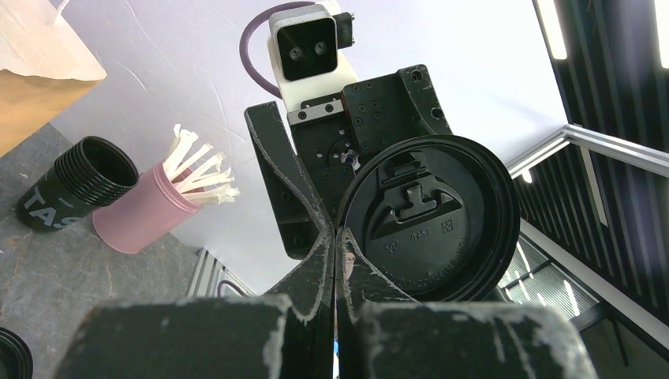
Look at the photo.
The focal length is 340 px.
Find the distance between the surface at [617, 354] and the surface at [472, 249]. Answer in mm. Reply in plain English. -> Measured in 3D, the distance from the surface at [617, 354] to the surface at [472, 249] is 5070 millimeters.
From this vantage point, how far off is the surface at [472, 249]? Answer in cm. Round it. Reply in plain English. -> In this image, the depth of the surface at [472, 249] is roughly 17 centimeters.
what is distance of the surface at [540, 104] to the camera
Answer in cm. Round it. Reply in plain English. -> The surface at [540, 104] sits 83 centimeters from the camera.
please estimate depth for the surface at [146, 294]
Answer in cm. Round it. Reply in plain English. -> The depth of the surface at [146, 294] is 58 centimeters.
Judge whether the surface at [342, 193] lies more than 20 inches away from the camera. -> no
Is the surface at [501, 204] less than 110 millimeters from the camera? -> no
